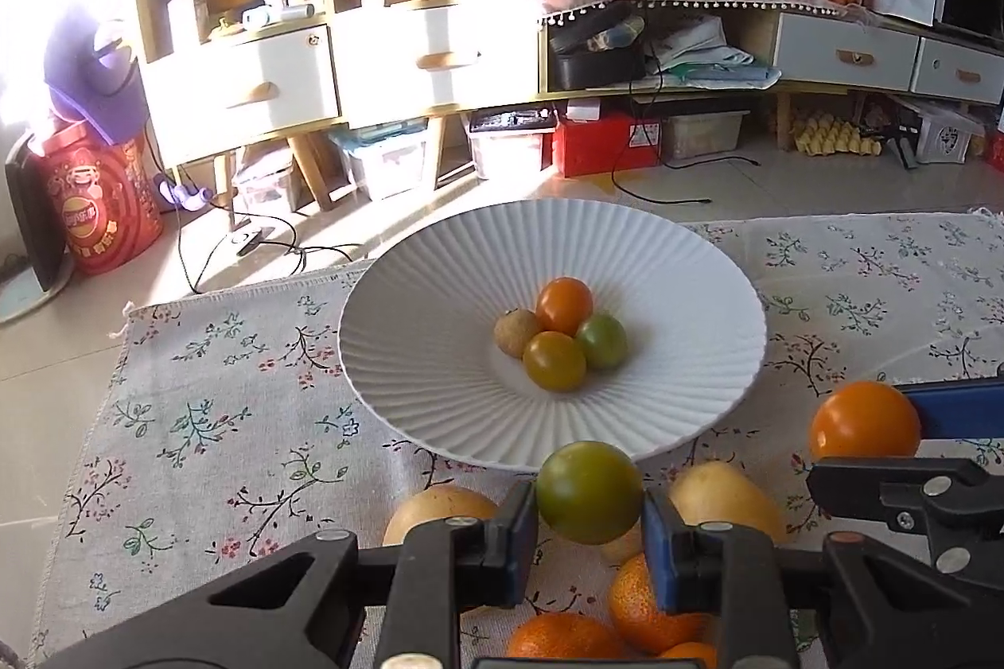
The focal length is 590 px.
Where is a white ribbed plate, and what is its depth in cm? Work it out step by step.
Location: (422, 360)
Endpoints: (340, 357), (762, 309)
Span in pixels = √((762 − 340)² + (357 − 309)²) = 425 px
Real span ≈ 20.5 cm
Distance from the camera = focal length × real span ÷ span in pixels = 590 × 20.5 ÷ 425 = 28.5 cm
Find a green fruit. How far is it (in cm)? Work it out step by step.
Location: (589, 490)
Endpoints: (589, 441), (589, 544)
Span in pixels = 544 − 441 = 103 px
Real span ≈ 2.7 cm
Distance from the camera = focal length × real span ÷ span in pixels = 590 × 2.7 ÷ 103 = 15.5 cm
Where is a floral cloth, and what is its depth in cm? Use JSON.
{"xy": [231, 440], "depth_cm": 25.8}
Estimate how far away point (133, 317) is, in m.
0.31
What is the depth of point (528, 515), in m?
0.13
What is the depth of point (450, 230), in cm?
34.2
